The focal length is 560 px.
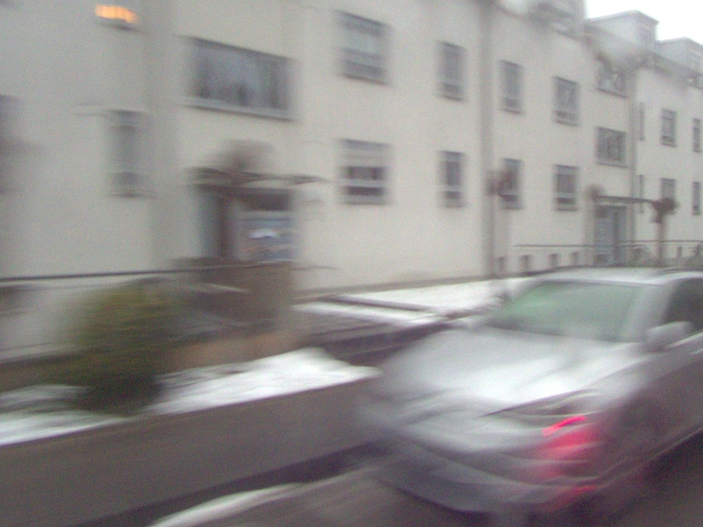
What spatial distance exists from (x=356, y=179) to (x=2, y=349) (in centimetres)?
896

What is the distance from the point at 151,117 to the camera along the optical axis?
1044 centimetres

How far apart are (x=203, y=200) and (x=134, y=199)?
336 cm

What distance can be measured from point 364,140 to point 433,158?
216 cm

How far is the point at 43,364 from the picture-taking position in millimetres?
5829

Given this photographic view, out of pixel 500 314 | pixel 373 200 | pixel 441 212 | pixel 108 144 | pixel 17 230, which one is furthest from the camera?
pixel 441 212

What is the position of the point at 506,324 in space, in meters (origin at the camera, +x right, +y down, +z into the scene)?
(1.28, 0.48, 4.52)

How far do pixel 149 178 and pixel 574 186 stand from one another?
540 inches

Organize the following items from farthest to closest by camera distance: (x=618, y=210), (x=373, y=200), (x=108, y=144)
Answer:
(x=618, y=210) → (x=373, y=200) → (x=108, y=144)

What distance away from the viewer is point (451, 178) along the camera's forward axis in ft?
48.8

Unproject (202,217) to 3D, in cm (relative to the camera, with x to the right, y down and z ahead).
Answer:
(-346, -105, 1380)

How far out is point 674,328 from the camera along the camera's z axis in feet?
14.4

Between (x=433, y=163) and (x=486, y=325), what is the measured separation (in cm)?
1027

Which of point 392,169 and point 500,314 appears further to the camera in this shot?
point 392,169

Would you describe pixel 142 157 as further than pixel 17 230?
Yes

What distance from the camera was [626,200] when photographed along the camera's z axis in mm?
20027

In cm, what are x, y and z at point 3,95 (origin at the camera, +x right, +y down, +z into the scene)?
(-528, -248, 929)

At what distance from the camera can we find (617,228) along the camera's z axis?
20.7m

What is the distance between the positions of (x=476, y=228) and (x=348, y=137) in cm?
467

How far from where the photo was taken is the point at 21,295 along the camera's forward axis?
9.58m

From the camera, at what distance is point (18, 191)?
9.37 metres

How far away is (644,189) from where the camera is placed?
20.9 metres

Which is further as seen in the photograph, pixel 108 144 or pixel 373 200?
pixel 373 200
